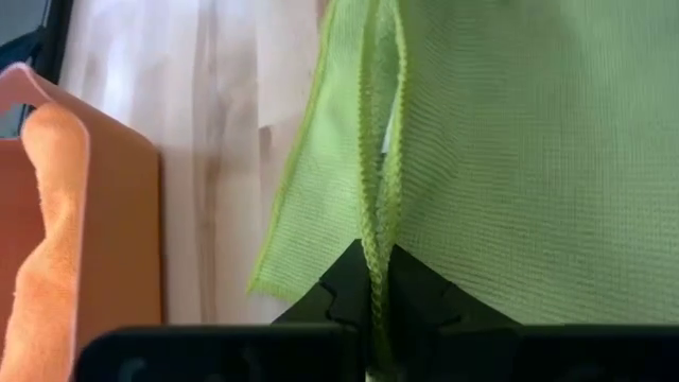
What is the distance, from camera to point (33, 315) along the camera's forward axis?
166mm

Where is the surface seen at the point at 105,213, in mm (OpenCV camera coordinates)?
(-127, 10, 183)

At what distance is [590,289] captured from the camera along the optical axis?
0.106 meters

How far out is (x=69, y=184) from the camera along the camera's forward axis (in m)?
0.183

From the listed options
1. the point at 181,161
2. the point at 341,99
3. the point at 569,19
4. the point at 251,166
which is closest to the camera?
the point at 569,19

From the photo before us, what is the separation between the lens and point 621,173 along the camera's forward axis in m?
0.109

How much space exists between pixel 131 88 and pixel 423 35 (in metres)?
0.262

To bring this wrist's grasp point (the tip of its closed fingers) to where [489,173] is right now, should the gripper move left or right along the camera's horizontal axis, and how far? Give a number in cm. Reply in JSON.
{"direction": "right", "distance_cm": 4.4}

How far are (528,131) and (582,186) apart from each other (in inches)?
1.04

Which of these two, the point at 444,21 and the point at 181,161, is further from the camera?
the point at 181,161

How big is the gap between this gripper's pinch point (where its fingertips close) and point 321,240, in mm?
53

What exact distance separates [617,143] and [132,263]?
227mm

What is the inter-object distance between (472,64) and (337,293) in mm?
114

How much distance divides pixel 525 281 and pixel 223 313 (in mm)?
148

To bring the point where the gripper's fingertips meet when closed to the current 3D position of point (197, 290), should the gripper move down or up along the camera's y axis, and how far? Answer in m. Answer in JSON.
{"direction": "down", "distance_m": 0.036}

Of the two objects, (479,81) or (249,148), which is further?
(249,148)

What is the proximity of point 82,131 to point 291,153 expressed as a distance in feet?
0.394

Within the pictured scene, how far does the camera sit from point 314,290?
71 millimetres

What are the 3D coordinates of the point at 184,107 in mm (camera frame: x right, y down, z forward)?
(-113, -62, 244)

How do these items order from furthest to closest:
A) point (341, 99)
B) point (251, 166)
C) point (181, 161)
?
point (181, 161), point (251, 166), point (341, 99)

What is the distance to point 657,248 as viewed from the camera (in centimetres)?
10.1

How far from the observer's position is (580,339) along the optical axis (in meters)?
0.035

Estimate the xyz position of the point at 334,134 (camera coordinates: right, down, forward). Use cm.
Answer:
(-0.4, -2.9, 16.4)

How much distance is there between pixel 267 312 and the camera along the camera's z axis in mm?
170

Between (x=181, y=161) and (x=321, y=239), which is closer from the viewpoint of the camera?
(x=321, y=239)

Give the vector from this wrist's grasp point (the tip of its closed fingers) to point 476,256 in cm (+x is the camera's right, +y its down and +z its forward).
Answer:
(3.7, 0.3, 1.1)

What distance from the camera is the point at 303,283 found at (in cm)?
15.9
